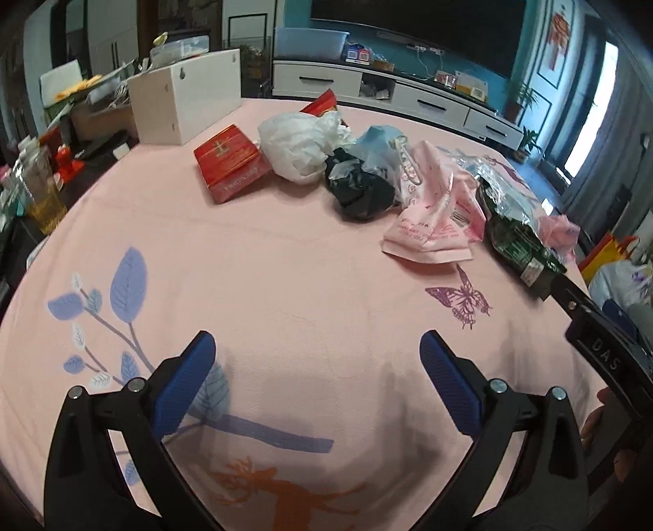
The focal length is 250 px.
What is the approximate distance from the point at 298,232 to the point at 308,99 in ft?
5.697

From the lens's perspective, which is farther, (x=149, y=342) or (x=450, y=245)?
(x=450, y=245)

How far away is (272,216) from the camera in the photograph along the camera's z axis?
206mm

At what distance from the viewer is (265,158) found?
8.03 inches

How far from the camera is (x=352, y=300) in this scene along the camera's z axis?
6.47 inches

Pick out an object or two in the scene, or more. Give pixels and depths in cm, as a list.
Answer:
- pink tablecloth (286, 266): 17.6 cm
- black bag (359, 190): 18.7 cm
- white box (184, 104): 24.8 cm
- white bag (300, 147): 19.2 cm
- green snack wrapper (518, 245): 17.6 cm
- pink bag (433, 221): 16.7 cm

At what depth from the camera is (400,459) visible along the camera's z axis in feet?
0.336

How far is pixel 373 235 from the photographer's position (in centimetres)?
20.3

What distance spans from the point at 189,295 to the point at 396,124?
42.6 cm

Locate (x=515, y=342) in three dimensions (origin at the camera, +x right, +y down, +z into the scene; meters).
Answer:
(0.162, 0.064, 0.150)

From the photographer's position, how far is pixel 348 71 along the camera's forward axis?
130.2cm

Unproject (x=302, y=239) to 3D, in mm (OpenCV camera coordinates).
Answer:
(-11, -19, 194)

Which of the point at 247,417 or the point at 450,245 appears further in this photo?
the point at 450,245

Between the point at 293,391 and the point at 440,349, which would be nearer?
the point at 440,349

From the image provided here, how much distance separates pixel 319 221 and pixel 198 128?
258 mm

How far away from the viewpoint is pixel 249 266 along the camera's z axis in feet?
0.568

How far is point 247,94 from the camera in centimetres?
129.4

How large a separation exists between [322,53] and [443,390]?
6.213ft
